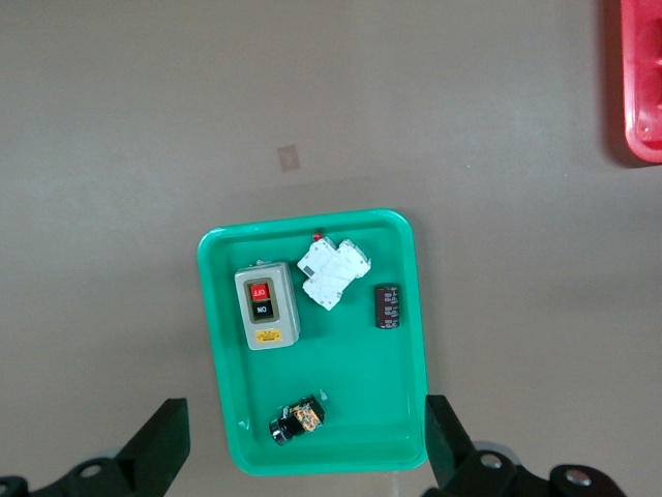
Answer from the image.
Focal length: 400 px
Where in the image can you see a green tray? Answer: x=228, y=412
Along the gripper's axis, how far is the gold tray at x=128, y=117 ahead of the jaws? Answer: gold tray not found
